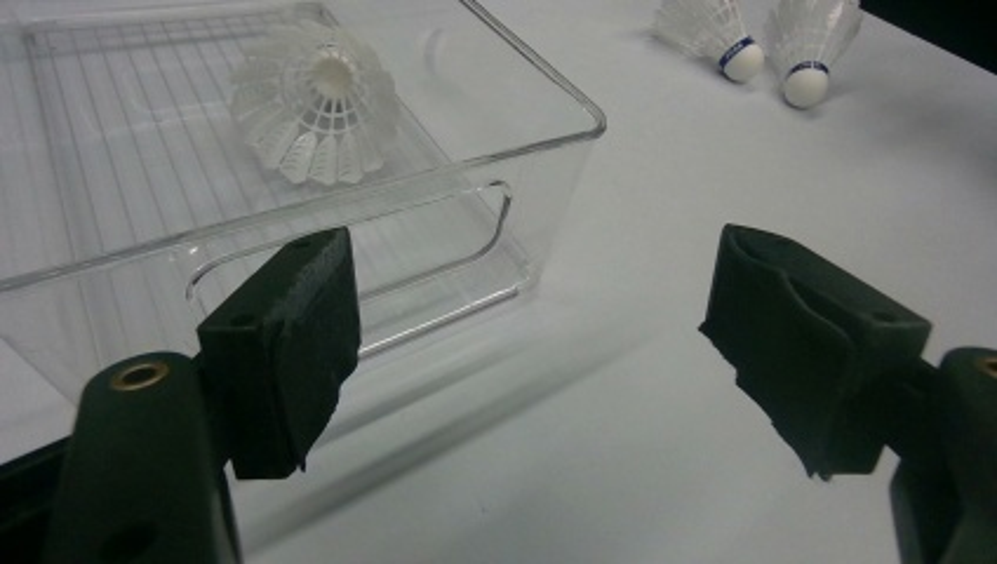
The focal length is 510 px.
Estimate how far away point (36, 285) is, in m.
0.090
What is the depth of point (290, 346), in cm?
7.3
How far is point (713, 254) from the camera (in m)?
0.243
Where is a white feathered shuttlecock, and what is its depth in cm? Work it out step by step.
Location: (313, 106)
Edges: (231, 103), (396, 103)
Span in pixels = 396 - 231 = 165 px
Actual span ≈ 7.0 cm
Distance = focal length * actual span / span in pixels = 510 * 7.0 / 165 = 21.6 cm
